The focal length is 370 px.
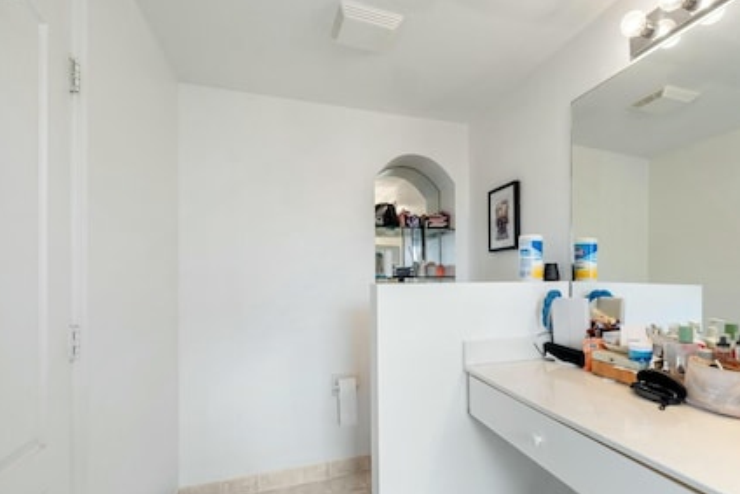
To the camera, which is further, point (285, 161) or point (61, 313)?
point (285, 161)

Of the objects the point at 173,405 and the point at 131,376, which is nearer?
the point at 131,376

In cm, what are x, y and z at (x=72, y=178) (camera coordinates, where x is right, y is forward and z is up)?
(-78, 117, 17)

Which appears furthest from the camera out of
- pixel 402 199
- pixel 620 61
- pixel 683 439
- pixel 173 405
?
pixel 402 199

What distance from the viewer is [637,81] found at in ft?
4.23

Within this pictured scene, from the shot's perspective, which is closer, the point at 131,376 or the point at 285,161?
the point at 131,376

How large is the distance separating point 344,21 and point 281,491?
2.37 metres

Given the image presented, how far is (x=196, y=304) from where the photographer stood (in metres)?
2.17

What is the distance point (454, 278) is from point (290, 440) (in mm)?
1437

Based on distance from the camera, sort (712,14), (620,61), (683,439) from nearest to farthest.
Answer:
(683,439), (712,14), (620,61)

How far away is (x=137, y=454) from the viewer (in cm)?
149

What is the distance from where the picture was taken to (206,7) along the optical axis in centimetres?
169

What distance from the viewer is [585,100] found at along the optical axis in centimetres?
150

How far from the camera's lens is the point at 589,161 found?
4.82ft

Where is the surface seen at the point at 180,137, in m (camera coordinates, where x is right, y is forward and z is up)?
(-0.97, 2.24, 0.56)

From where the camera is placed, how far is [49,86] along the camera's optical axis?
1.09 m

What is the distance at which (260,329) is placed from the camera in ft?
7.26

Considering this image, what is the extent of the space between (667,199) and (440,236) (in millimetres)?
1593

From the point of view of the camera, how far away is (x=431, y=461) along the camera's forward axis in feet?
4.19

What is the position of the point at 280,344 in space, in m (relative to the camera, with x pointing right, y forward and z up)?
(-0.49, 2.22, -0.59)

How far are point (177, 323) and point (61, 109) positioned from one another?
126cm

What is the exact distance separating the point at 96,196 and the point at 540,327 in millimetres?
1575

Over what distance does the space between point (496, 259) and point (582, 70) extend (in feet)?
3.44
